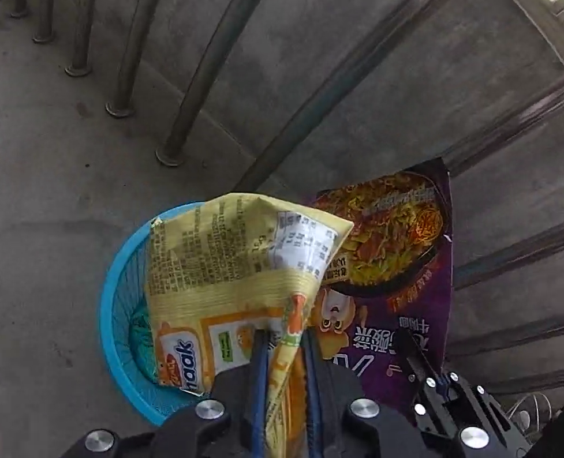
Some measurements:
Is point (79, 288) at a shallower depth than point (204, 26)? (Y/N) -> Y
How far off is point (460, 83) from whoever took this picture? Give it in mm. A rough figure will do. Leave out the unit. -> 408
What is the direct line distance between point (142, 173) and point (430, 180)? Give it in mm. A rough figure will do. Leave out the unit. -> 493
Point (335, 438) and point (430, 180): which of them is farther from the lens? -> point (430, 180)
